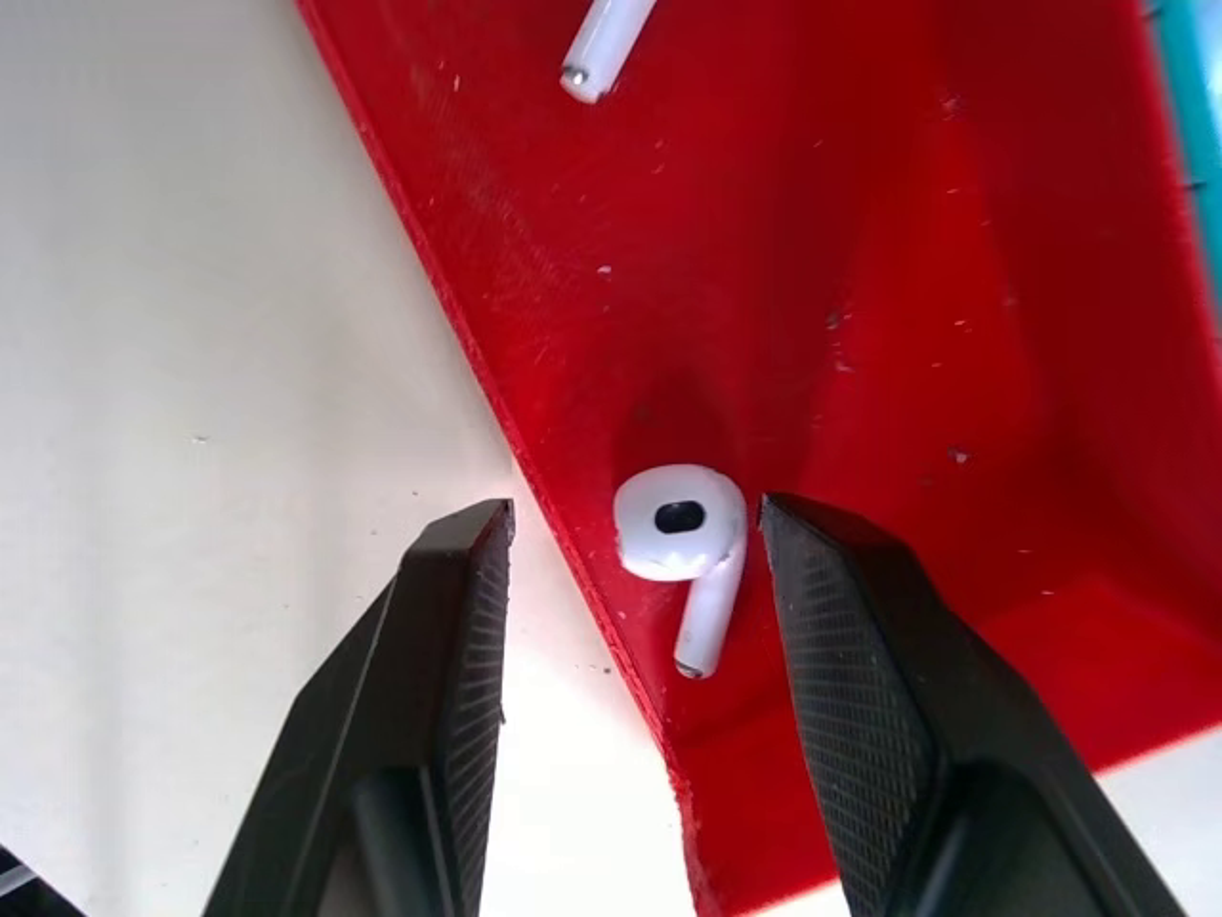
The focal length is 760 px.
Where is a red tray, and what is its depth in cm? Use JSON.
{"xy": [993, 287], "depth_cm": 10.9}
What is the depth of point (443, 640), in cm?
6.8
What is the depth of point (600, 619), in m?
0.118
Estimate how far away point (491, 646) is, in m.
0.080
